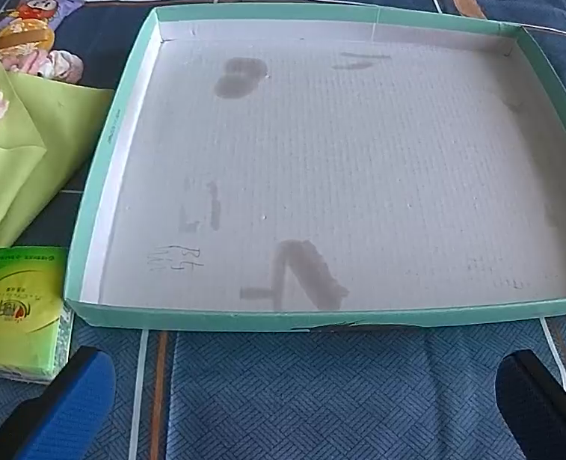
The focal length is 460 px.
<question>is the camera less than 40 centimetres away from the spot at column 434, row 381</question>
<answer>yes</answer>
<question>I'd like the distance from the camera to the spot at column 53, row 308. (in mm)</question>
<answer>188 millimetres</answer>
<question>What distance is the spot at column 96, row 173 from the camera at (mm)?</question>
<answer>226 millimetres</answer>
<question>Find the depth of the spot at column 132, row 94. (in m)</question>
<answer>0.278 metres</answer>
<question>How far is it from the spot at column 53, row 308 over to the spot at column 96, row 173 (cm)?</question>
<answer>7.5 centimetres</answer>
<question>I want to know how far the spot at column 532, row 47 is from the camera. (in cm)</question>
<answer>29.5 centimetres</answer>
